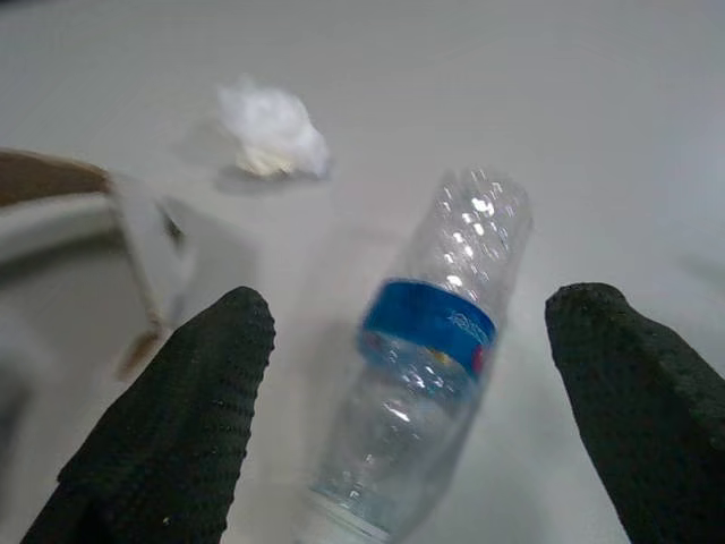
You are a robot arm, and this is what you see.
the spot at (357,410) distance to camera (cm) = 20
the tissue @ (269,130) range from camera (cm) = 27
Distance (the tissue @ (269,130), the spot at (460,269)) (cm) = 14
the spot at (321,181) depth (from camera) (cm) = 29
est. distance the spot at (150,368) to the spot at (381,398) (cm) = 13
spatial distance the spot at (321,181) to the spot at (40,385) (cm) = 18
